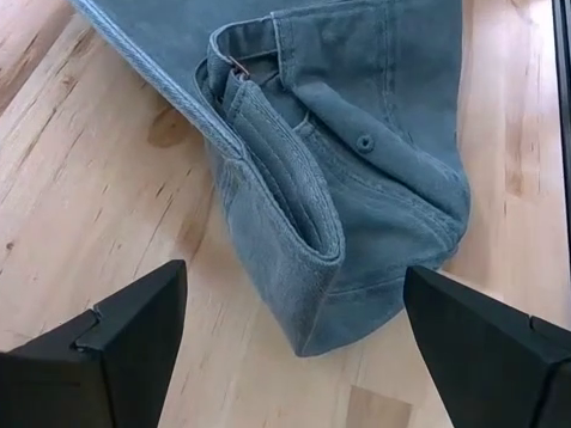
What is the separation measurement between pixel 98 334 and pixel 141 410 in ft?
0.071

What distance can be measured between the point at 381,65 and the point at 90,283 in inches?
7.31

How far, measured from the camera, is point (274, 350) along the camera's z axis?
0.167 metres

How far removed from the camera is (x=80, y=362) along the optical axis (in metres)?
0.055

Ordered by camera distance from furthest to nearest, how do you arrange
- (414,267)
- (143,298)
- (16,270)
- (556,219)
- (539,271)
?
(556,219), (539,271), (16,270), (414,267), (143,298)

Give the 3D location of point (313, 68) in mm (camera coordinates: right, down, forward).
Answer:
(15, -79, 212)

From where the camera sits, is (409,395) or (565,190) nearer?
(409,395)

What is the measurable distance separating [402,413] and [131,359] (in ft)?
0.491

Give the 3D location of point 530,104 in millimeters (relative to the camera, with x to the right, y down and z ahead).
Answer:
(185, -83, 296)

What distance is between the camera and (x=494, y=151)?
0.862ft

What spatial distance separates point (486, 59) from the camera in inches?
11.71

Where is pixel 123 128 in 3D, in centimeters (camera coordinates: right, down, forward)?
(-7.6, -4.0, 18.0)

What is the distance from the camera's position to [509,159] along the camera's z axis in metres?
0.265

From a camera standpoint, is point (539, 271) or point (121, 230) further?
point (539, 271)

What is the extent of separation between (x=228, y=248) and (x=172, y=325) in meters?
0.087

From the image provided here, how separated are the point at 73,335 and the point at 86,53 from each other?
171 mm

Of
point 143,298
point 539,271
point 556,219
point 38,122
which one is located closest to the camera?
point 143,298

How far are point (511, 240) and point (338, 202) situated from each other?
126 millimetres

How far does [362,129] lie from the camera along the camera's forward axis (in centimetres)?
20.2

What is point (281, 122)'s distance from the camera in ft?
0.483

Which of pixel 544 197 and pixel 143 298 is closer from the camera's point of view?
pixel 143 298

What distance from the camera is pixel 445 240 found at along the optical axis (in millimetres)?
187

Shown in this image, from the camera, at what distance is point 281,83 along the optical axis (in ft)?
0.681
